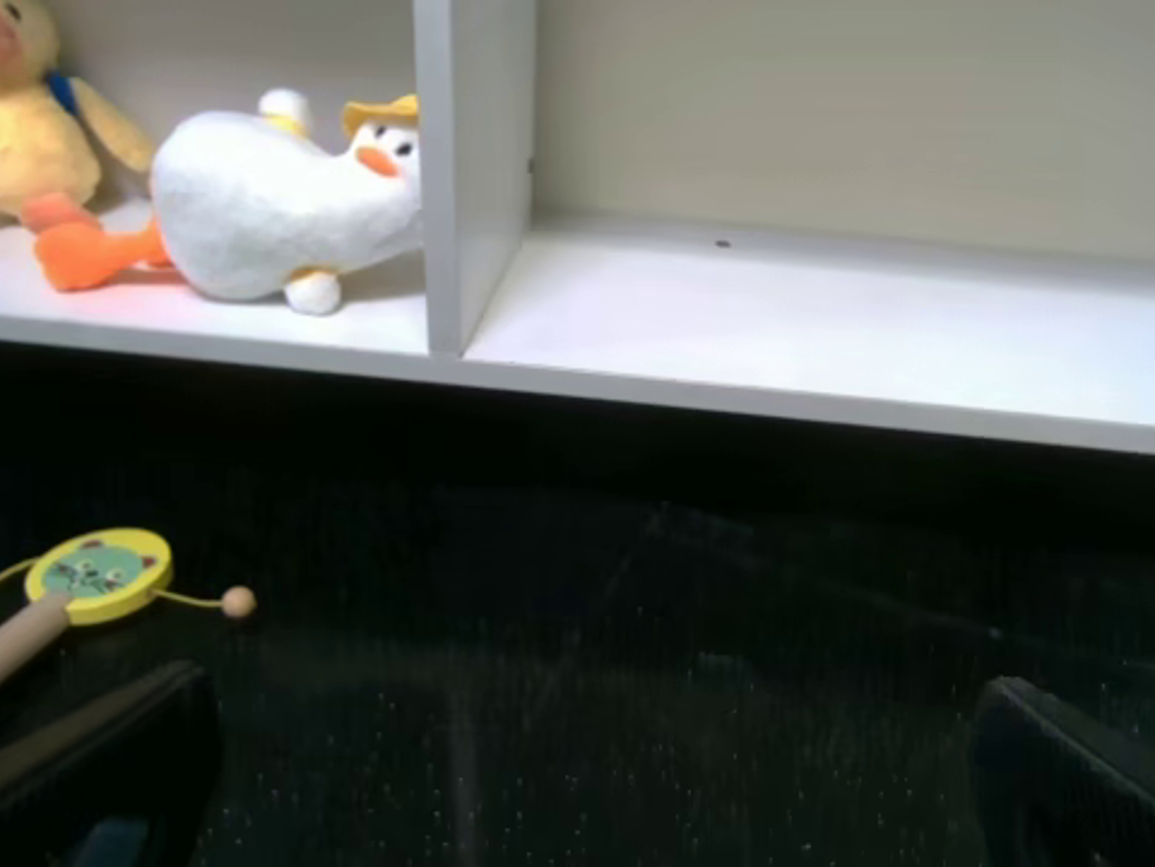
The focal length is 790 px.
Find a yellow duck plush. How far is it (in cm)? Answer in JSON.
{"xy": [18, 160], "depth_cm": 38.1}
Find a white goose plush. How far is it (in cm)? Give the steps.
Position in the image: (280, 215)
Edges: (226, 298), (233, 113)
Apparent size = √((233 - 226)² + (298 - 113)²) = 185 px
True size ≈ 7.6 cm
Depth = focal length × true size / apparent size = 790 × 7.6 / 185 = 32.5 cm
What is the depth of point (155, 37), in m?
0.412
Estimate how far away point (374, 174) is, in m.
0.326
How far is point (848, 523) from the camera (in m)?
0.384
